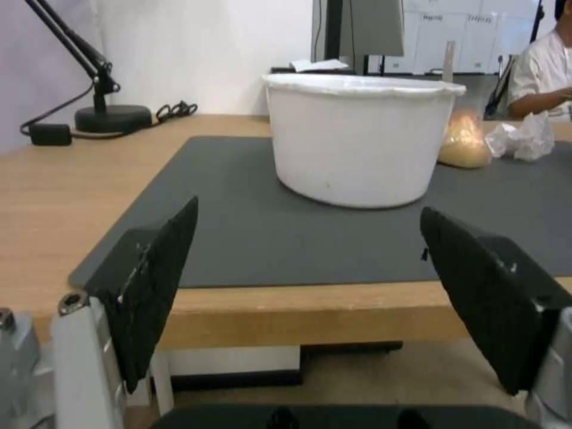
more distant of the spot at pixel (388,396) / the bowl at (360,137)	The spot at pixel (388,396)
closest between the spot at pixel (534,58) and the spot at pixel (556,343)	The spot at pixel (556,343)
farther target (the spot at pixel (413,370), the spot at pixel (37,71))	The spot at pixel (413,370)
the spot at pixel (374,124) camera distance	0.268m
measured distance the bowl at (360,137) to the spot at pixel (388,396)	1.030m
